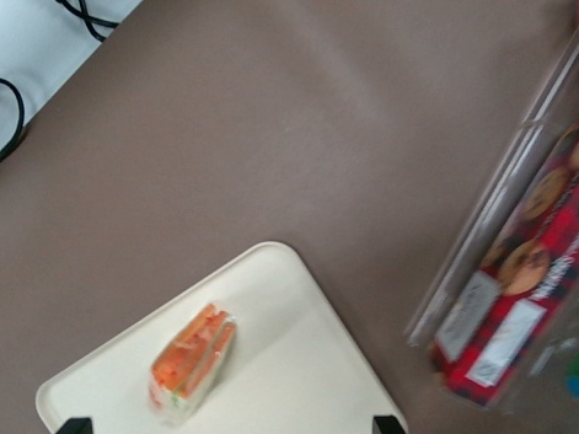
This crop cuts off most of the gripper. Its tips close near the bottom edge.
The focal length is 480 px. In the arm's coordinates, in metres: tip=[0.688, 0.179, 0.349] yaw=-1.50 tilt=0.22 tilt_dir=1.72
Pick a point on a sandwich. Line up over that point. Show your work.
Sandwich: at (189, 360)
Spot straight below the gripper: (331, 259)
Gap right in the image ~ -0.127 m
Gap up in the image ~ -0.086 m
Image right, in the arm's axes = (cos(yaw), sin(yaw)) = (cos(-1.50), sin(-1.50)) = (0.071, -0.997)
Image up, in the arm's axes = (-sin(yaw), cos(yaw)) = (0.997, 0.071)
Move = gap right * image right + gap up * image up = -0.127 * (0.071, -0.997) + (-0.086) * (0.997, 0.071) = (-0.095, 0.121) m
New position = tip + move = (0.688, 0.179) + (-0.095, 0.121) = (0.593, 0.300) m
Length of the move = sqrt((-0.095)**2 + 0.121**2) = 0.154 m
Lined up before the move (within 0.02 m)? 0.154 >= 0.02, so no
